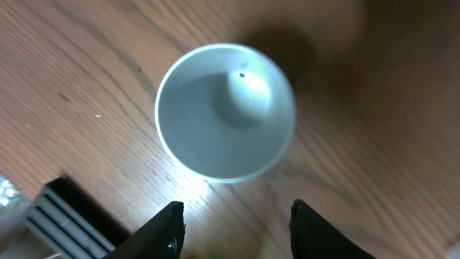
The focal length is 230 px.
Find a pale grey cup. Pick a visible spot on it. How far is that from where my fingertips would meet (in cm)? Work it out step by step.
Where the fingertips would meet: at (229, 212), depth ≈ 9.5 cm
Pale grey cup: at (226, 107), depth ≈ 21.1 cm
Forward = object depth − fingertip depth = 21.1 − 9.5 = 11.6 cm
Right of the fingertips ≈ -0.4 cm
Down from the fingertips ≈ -5.4 cm
Total distance = √(forward² + right² + down²) = √(11.6² + (-0.4)² + (-5.4)²) = 12.8 cm
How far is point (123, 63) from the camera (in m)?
0.218
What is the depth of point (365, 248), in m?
0.221
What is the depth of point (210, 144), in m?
0.177
